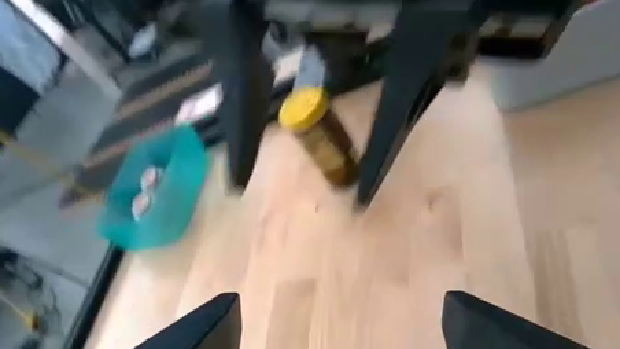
<question>So if I just push forward from here, do I pass within 30 millimetres of the yellow-lidded brown jar?</question>
<answer>Yep.</answer>
<question>What is the depth gap between the gripper fingertips and the yellow-lidded brown jar, along the approach direction only? Measure in millimetres. Just the number.</question>
<answer>335</answer>
